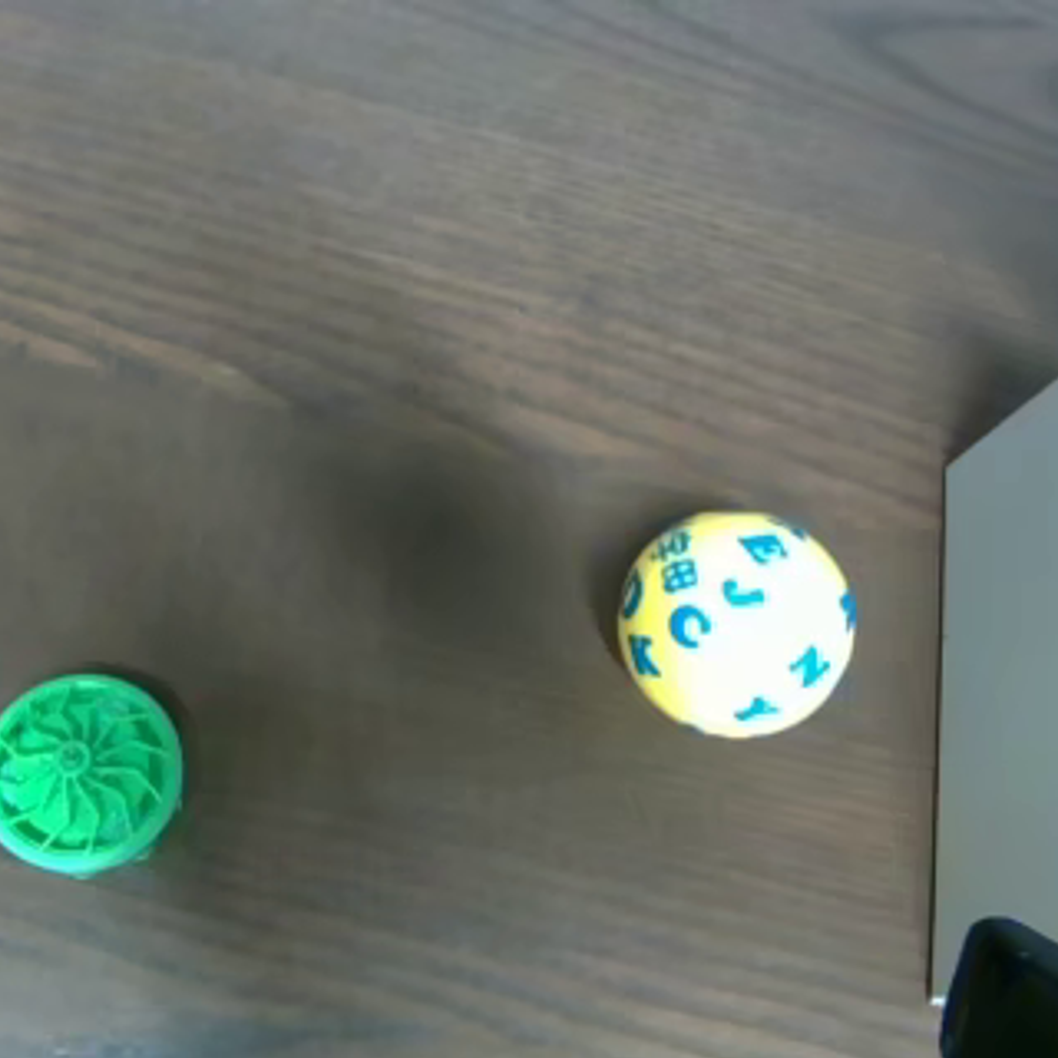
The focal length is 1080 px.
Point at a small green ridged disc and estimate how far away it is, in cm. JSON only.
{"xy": [77, 781], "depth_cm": 27.6}
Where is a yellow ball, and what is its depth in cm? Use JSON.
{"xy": [732, 596], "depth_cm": 28.4}
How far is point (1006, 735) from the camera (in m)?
0.312
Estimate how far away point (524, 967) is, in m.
0.302
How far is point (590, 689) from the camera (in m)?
0.335
